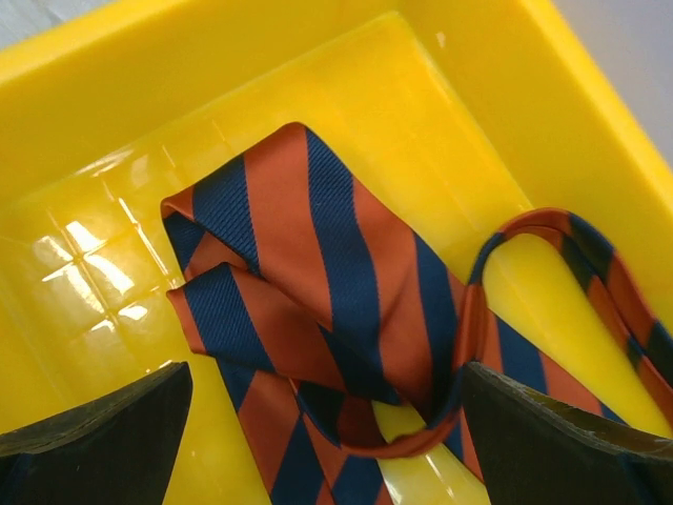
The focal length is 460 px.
What's the as-the-crow-flies distance from the spot at pixel (296, 346) to the spot at pixel (668, 318)? I need it in cm.
15.3 centimeters
depth from camera for the spot at pixel (655, 49)
I need it in cm.
24.8 centimeters
Give me the range from the camera to the spot at pixel (143, 29). I need it in cm.
15.1 centimeters
